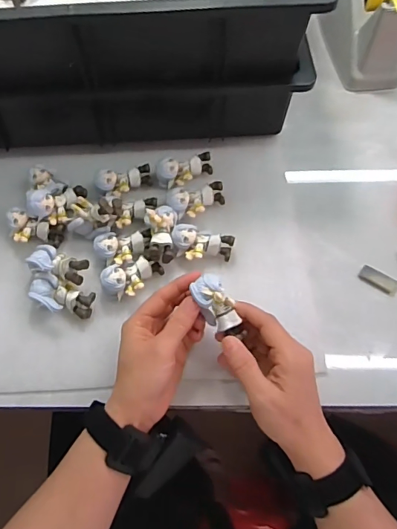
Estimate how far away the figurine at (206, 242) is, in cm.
44.9
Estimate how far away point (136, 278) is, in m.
0.424
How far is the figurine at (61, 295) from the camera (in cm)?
43.4
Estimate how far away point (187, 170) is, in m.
0.479
